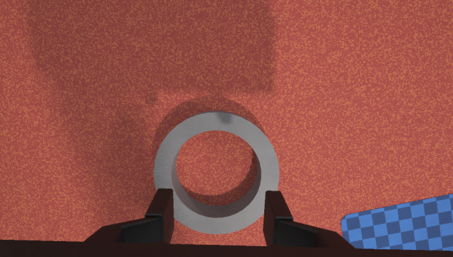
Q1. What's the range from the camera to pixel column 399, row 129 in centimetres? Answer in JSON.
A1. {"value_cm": 23.6}

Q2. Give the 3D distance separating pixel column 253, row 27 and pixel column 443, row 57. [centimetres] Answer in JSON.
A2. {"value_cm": 16.6}

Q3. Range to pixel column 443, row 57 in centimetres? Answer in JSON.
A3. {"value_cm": 22.9}

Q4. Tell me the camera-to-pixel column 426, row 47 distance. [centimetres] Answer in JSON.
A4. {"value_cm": 22.8}

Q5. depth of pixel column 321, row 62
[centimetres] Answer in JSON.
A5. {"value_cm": 22.7}

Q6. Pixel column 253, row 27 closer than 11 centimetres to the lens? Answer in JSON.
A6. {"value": false}

